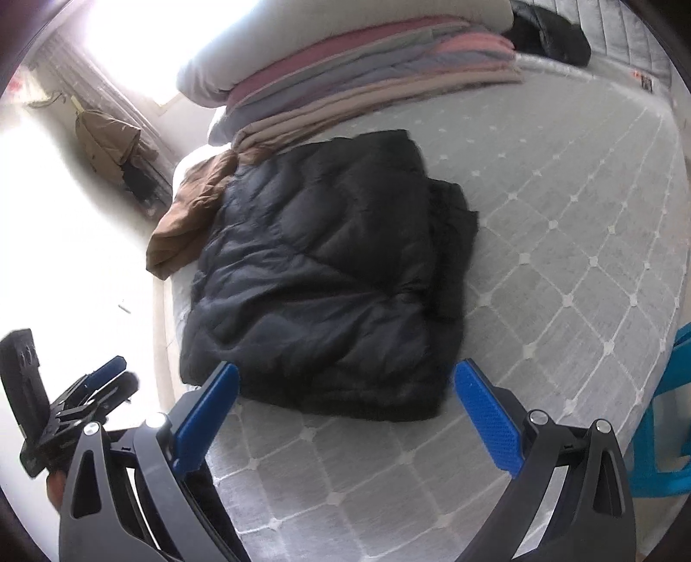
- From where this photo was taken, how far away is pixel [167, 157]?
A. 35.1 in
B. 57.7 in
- B.
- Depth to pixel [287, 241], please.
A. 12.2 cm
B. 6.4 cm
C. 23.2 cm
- C.
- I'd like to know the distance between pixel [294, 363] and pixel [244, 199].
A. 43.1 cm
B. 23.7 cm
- B.
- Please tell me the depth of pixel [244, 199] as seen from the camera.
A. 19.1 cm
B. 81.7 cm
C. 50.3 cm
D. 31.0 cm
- D.
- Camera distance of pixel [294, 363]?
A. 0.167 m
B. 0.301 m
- A.
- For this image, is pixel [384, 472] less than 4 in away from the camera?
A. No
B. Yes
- A.
